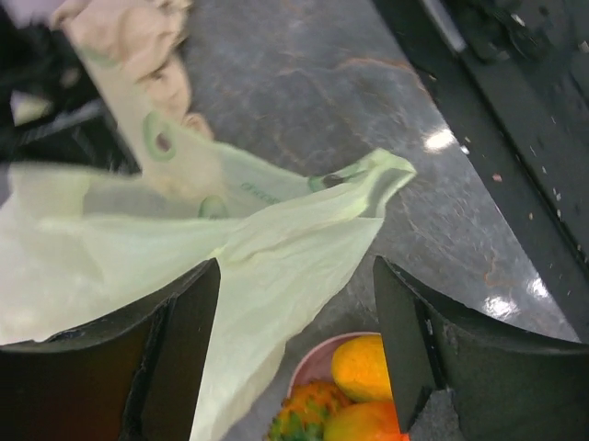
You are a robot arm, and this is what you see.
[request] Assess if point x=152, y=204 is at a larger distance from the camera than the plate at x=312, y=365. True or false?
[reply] true
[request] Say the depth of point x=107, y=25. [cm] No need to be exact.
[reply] 42 centimetres
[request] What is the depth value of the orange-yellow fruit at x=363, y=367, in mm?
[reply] 308 millimetres
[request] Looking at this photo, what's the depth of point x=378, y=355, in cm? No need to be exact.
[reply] 31 centimetres
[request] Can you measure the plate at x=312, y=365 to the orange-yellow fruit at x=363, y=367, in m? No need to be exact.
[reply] 0.09 metres
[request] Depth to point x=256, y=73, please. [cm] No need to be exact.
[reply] 41 centimetres
